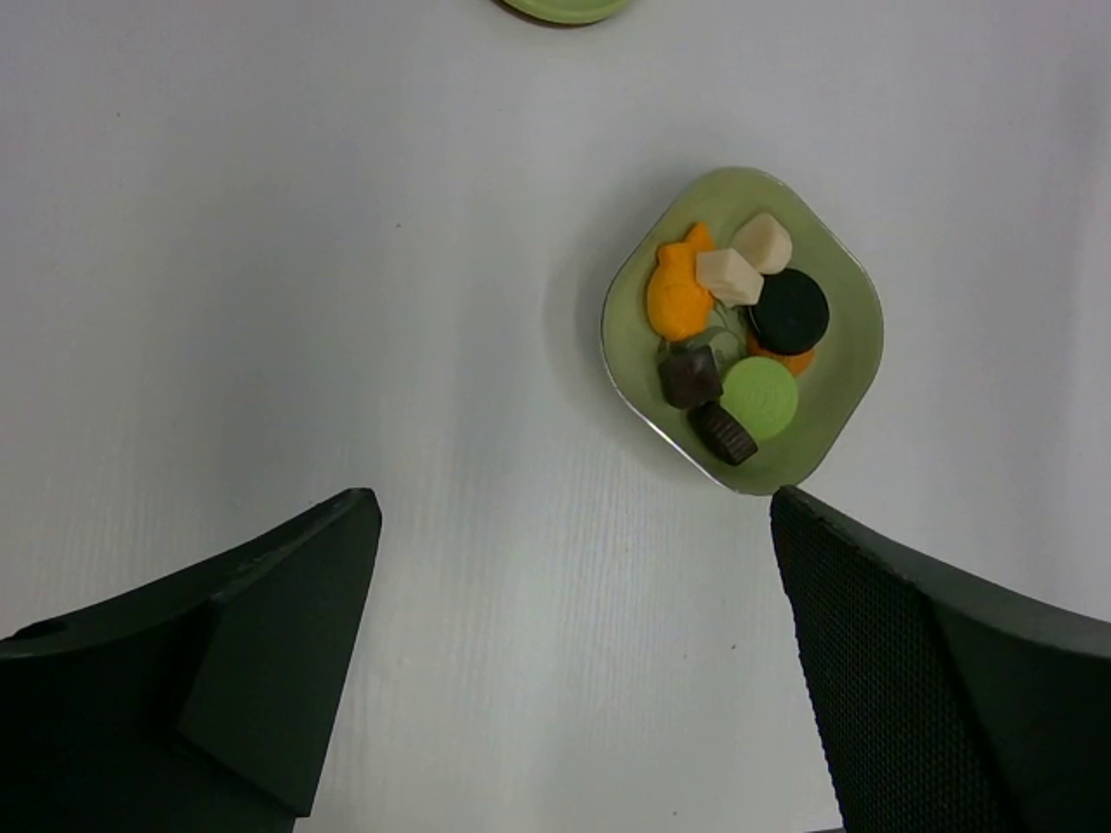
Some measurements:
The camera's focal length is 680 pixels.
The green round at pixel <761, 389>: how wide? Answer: 4.3 cm.
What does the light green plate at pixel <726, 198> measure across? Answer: 14.1 cm.
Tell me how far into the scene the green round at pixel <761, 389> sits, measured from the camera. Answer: 35.1 cm.
